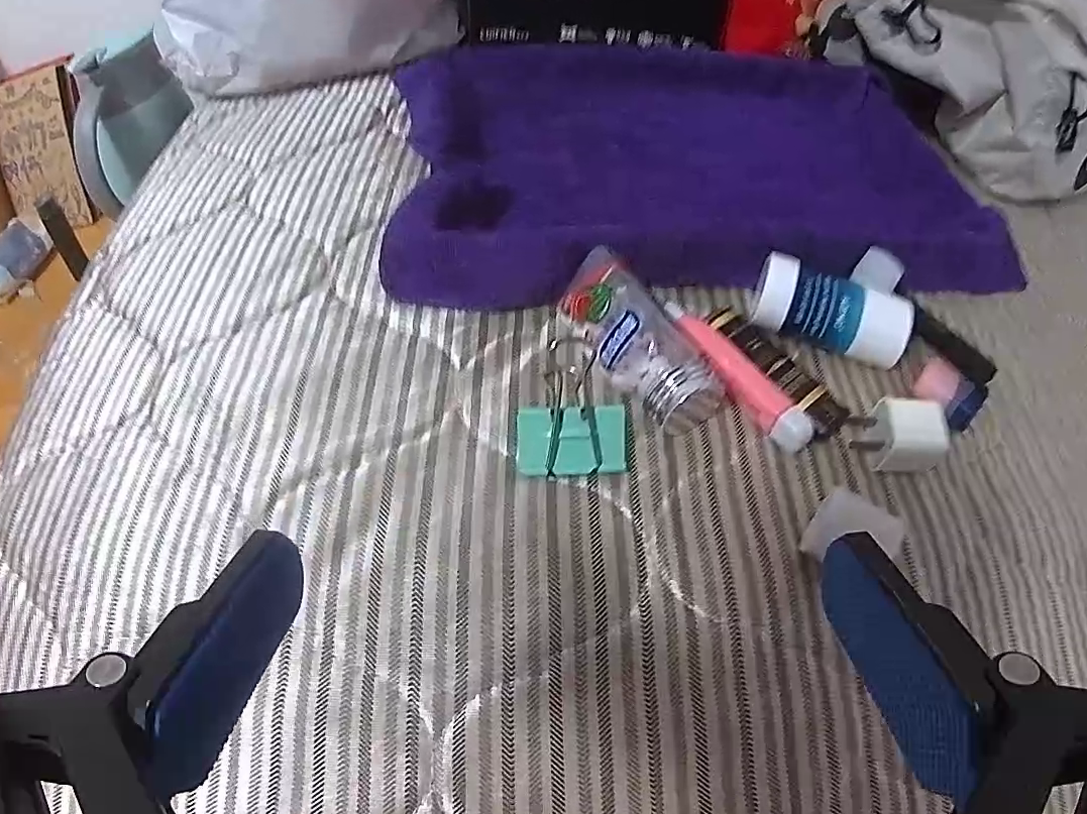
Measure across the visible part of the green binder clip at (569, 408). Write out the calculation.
True size ≈ 4.1 cm
Edges: (521, 408), (625, 408)
Apparent size = 625 - 521 = 104 px
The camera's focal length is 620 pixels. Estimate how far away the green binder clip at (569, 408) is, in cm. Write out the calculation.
Distance from the camera = focal length · true size / apparent size = 620 · 4.1 / 104 = 24.4 cm
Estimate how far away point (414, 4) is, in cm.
39.9
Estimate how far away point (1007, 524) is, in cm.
22.5
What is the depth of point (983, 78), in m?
0.35
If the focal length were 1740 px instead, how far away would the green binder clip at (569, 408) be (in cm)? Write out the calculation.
Distance from the camera = focal length · true size / apparent size = 1740 · 4.1 / 104 = 68.6 cm
